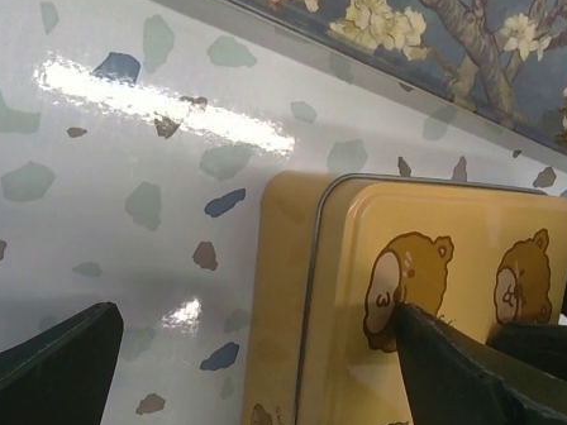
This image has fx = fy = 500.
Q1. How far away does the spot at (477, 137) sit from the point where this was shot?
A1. about 9.1 inches

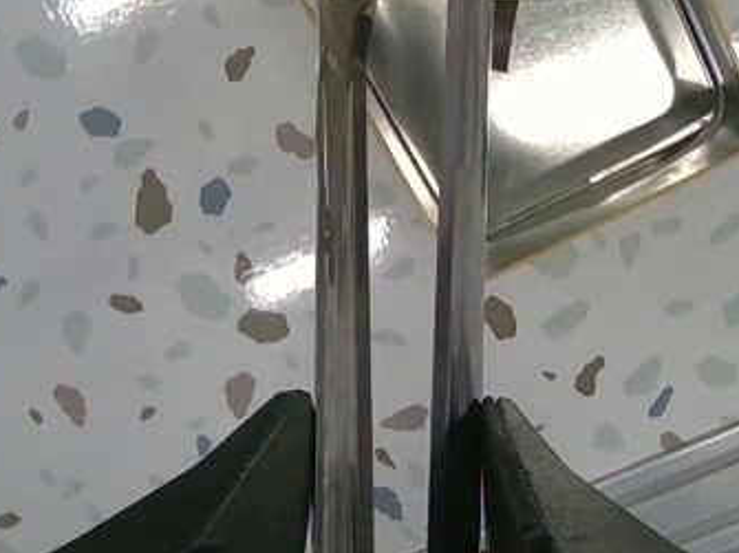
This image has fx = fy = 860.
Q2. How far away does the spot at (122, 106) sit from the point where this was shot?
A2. about 13.3 inches

